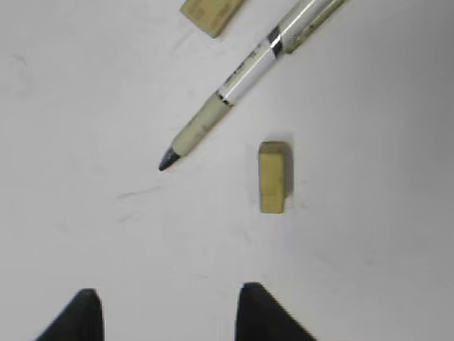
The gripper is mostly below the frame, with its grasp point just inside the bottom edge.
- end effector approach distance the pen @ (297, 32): 13.5 centimetres
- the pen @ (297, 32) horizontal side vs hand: Right
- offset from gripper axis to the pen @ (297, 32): 6.0 centimetres right and 5.9 centimetres up
